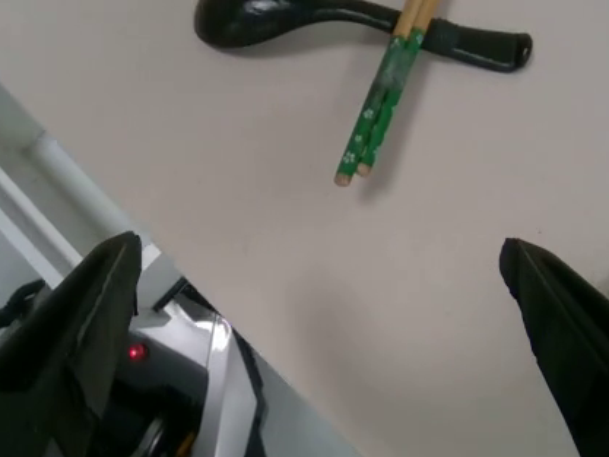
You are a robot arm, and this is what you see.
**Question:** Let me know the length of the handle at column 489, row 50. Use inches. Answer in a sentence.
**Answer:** At its longest, the handle at column 489, row 50 measures roughly 2.2 inches.

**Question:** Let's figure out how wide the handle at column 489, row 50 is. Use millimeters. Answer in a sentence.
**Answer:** To fit around the handle at column 489, row 50, the fingers should spread 19 millimeters.

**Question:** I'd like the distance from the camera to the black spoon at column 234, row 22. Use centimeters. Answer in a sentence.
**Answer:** The camera sees the black spoon at column 234, row 22 at a depth of 25.3 centimeters.

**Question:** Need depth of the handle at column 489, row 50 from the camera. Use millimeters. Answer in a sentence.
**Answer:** The handle at column 489, row 50 is at a depth of 259 millimeters.

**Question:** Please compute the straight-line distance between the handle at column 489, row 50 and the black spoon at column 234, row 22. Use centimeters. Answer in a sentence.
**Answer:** From the handle at column 489, row 50 to the black spoon at column 234, row 22 it is 13.9 centimeters.

